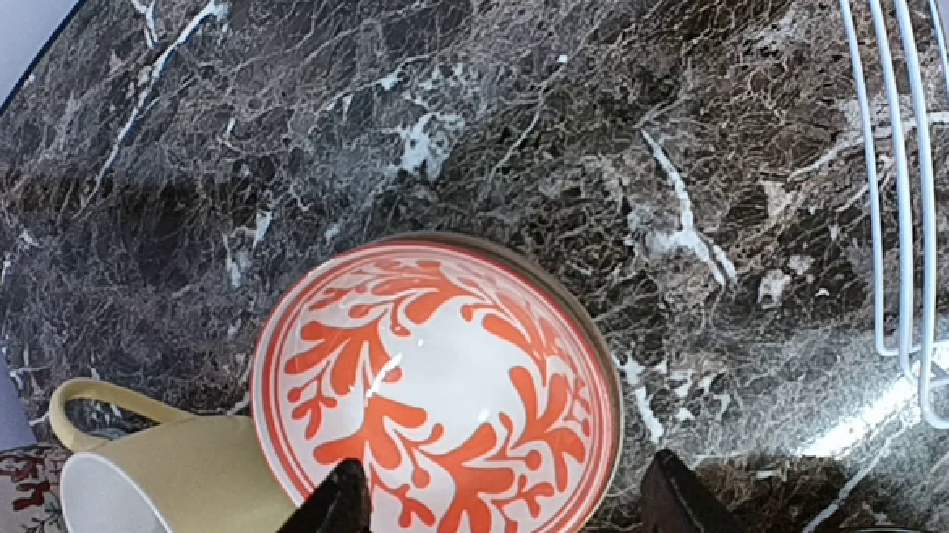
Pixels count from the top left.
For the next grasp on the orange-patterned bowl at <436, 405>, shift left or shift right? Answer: left
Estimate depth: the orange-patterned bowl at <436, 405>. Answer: about 200 mm
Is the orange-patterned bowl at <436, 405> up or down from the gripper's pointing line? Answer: down
